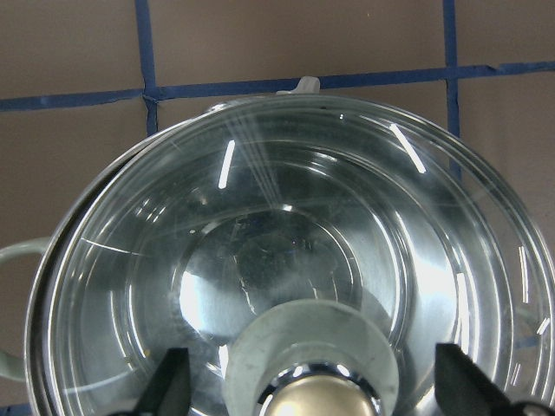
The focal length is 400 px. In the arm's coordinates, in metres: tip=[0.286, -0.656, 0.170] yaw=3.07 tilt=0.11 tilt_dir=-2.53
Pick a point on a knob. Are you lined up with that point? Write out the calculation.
Knob: at (316, 404)
Where the gripper would land: (309, 355)
Gap right in the image ~ -0.003 m
Gap up in the image ~ -0.003 m
Image right, in the arm's axes = (cos(yaw), sin(yaw)) = (cos(3.07), sin(3.07)) = (-0.997, 0.072)
Image up, in the arm's axes = (-sin(yaw), cos(yaw)) = (-0.072, -0.997)
Move = gap right * image right + gap up * image up = -0.003 * (-0.997, 0.072) + (-0.003) * (-0.072, -0.997) = (0.003, 0.003) m
New position = tip + move = (0.286, -0.656) + (0.003, 0.003) = (0.289, -0.653) m
Length of the move = sqrt(0.003**2 + 0.003**2) = 0.004 m
Lined up (within 0.02 m)? 0.004 < 0.02, so yes
